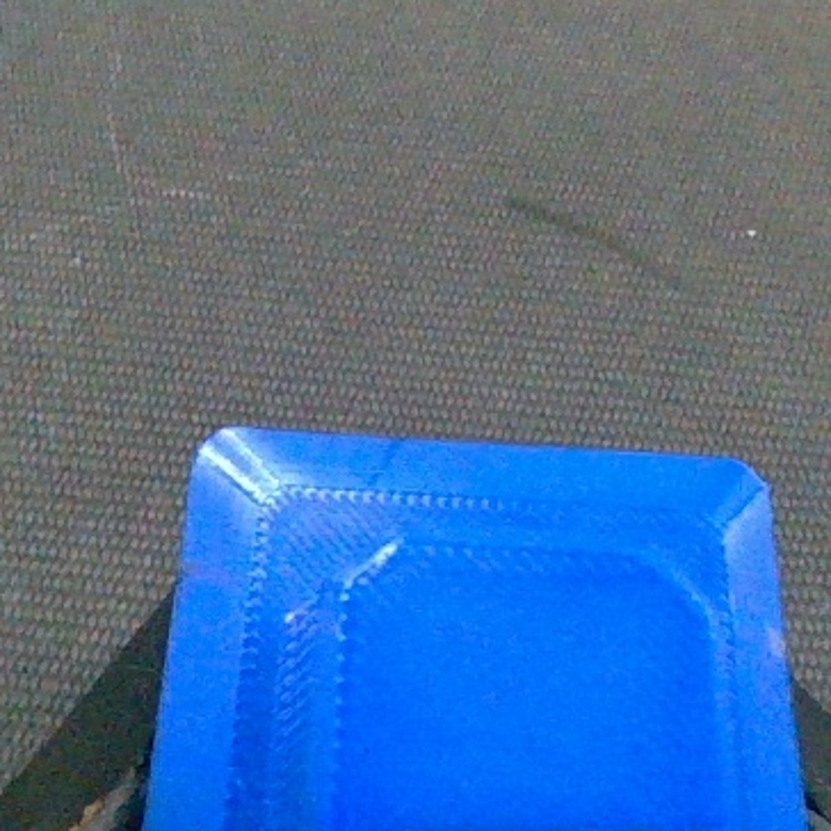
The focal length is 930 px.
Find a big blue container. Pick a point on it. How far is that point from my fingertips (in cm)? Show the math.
Where the fingertips would meet: pixel (434, 614), depth ~ 10.0 cm
Big blue container: pixel (478, 679), depth ~ 6.5 cm
Forward = object depth - fingertip depth = 6.5 - 10.0 = -3.5 cm
Right of the fingertips ~ 0.0 cm
Down from the fingertips ~ -0.3 cm
Total distance = sqrt(forward**2 + right**2 + down**2) = sqrt((-3.5)**2 + 0.0**2 + (-0.3)**2) = 3.5 cm
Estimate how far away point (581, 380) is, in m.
0.153
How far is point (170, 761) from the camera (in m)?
0.062
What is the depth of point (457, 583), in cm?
6.7
